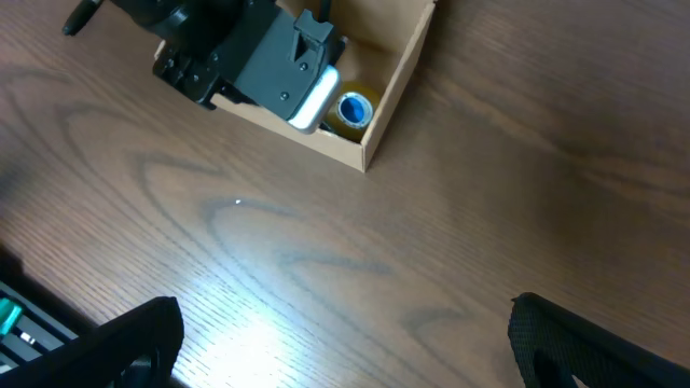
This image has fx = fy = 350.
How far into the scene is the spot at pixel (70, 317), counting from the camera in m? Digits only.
0.361

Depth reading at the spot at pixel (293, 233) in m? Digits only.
0.358

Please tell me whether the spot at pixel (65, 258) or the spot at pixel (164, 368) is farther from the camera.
spot at pixel (65, 258)

